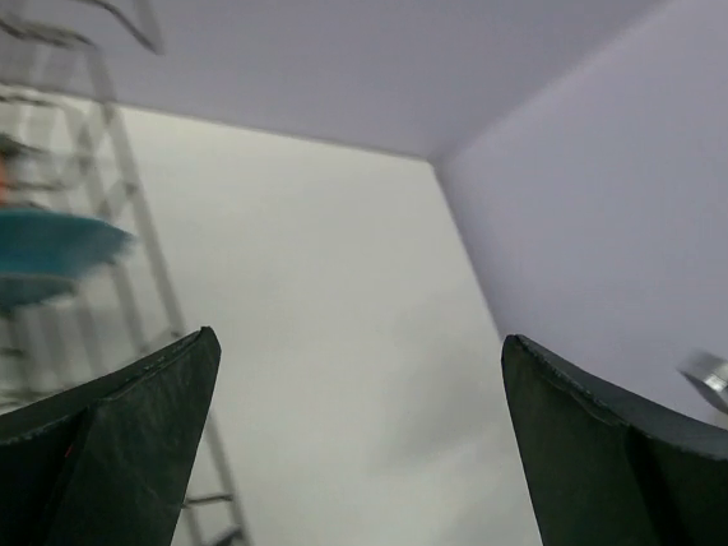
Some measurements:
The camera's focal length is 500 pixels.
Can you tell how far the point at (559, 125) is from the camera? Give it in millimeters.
Its depth is about 856mm.
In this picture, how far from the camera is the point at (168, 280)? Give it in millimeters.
519mm or so.
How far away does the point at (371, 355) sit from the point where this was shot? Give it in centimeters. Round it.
Approximately 66cm.
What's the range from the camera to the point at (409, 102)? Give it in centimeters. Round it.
It's 71cm away.
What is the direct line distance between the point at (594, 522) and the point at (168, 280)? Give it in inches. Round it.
Best guess: 20in.
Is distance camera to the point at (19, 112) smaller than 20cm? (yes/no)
No.
